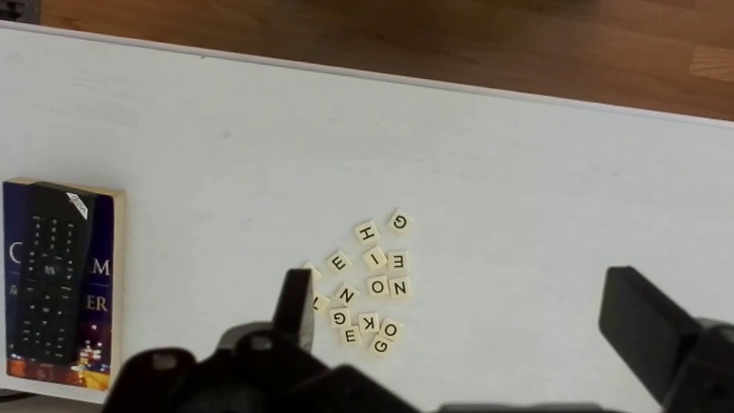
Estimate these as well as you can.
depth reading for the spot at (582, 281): 0.489 m
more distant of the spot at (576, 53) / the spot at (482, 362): The spot at (576, 53)
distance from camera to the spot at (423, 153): 0.479 m
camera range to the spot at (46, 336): 0.487 m
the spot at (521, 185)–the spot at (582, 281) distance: 0.105 m
